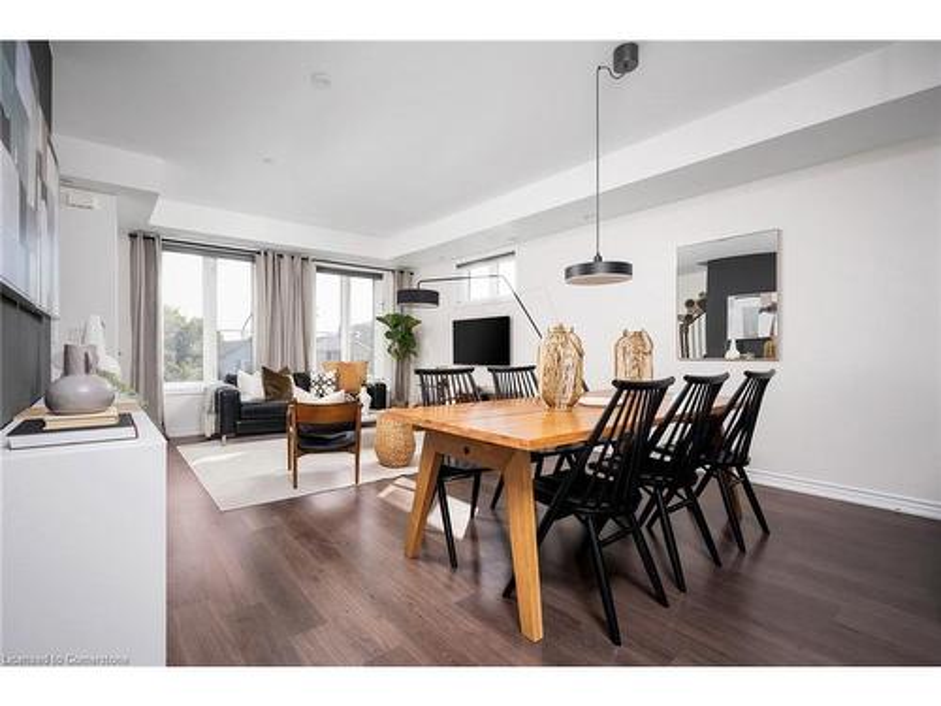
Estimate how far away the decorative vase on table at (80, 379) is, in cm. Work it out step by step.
Endpoints: (45, 393), (116, 392)
True span: about 21.8 cm
Span in the image = sqrt((116 - 45)^2 + (393 - 392)^2) = 71 px
Focal length: about 450 px
Depth = focal length * true span / span in the image = 450 * 21.8 / 71 = 138.2 cm
